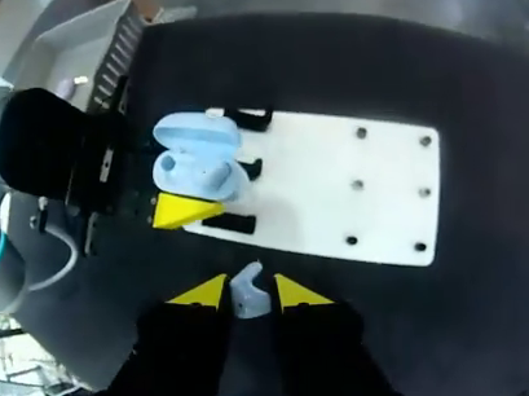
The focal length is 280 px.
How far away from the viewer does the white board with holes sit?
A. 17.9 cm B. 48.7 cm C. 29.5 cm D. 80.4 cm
C
